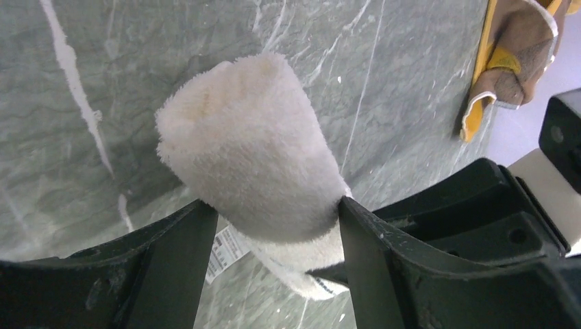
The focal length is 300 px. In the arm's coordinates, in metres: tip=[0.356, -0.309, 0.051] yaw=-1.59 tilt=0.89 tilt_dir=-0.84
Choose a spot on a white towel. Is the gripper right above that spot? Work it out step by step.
White towel: pixel (242, 147)
Where the gripper would land: (230, 176)
Error right in the image ≈ -0.029 m, after correcting for the viewing angle (in raw pixels, the point is right of the landing spot)
Error up in the image ≈ 0.035 m
Image right, in the arm's axes = (cos(yaw), sin(yaw)) = (cos(-1.59), sin(-1.59)) = (-0.019, -1.000)
Image up, in the arm's axes = (-sin(yaw), cos(yaw)) = (1.000, -0.019)
Move = error right * image right + error up * image up = -0.029 * (-0.019, -1.000) + 0.035 * (1.000, -0.019) = (0.036, 0.028) m
Goal = tip + move = (0.356, -0.309) + (0.036, 0.028) = (0.392, -0.281) m
Distance to move = sqrt(0.036^2 + 0.028^2) = 0.046 m
Lined up (within 0.02 m)? 0.046 >= 0.02, so no
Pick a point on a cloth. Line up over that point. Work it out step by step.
Cloth: pixel (523, 23)
Where the gripper would land: (230, 176)
Error right in the image ≈ 0.406 m
Error up in the image ≈ 0.119 m
Image right, in the arm's axes = (cos(yaw), sin(yaw)) = (cos(-1.59), sin(-1.59)) = (-0.019, -1.000)
Image up, in the arm's axes = (-sin(yaw), cos(yaw)) = (1.000, -0.019)
Move = error right * image right + error up * image up = 0.406 * (-0.019, -1.000) + 0.119 * (1.000, -0.019) = (0.111, -0.408) m
Goal = tip + move = (0.356, -0.309) + (0.111, -0.408) = (0.467, -0.717) m
Distance to move = sqrt(0.111^2 + (-0.408)^2) = 0.423 m
Lined up to begin with (within 0.02 m)? 0.423 >= 0.02, so no
